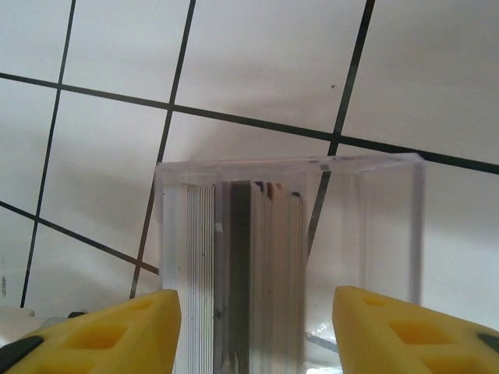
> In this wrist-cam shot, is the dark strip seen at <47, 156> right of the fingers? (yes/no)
no
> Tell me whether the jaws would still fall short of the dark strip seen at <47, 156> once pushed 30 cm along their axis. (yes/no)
no
